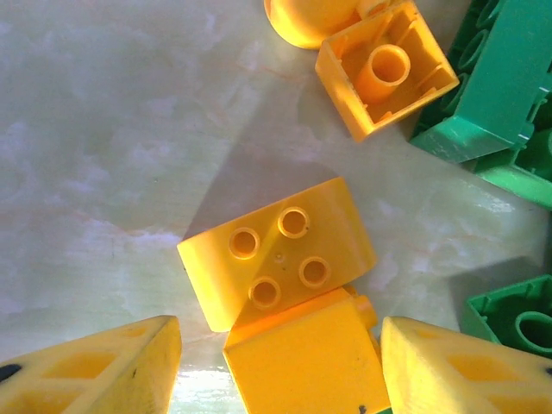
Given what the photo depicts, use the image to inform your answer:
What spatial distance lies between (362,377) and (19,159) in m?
0.136

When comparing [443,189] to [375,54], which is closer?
[375,54]

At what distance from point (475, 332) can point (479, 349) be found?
0.049m

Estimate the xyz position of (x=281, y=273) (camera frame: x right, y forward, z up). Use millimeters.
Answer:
(2, 102, -20)

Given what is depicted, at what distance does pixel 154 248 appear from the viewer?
0.122 metres

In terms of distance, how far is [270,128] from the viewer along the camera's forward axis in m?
0.125

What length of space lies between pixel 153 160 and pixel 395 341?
9.8 cm

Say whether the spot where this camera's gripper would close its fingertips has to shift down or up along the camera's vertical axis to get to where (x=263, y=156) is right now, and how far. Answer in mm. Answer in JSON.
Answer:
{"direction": "up", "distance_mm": 48}

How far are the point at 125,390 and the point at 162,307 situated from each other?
0.206 feet

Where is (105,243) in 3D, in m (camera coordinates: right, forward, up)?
(-0.061, 0.122, -0.013)

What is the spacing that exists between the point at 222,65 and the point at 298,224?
2.66 inches

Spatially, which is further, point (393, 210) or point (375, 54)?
point (393, 210)

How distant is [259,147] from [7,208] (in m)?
0.094

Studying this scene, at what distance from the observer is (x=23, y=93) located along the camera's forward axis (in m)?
0.123

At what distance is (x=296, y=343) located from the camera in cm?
9.0

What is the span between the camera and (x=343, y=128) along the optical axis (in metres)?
0.126

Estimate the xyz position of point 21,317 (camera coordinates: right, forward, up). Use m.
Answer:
(-0.091, 0.120, -0.040)

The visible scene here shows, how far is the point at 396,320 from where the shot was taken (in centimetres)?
8.8

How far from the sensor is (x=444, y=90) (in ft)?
0.337

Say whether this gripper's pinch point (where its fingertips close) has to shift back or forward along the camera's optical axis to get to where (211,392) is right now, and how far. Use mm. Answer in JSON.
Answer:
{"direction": "forward", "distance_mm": 25}

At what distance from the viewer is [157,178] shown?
123mm

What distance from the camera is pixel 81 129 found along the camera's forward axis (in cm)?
12.3

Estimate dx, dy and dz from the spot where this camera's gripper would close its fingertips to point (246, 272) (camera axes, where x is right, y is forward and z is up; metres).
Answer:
(-0.010, 0.007, 0.010)

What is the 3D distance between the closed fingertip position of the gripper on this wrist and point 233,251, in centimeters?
2.3
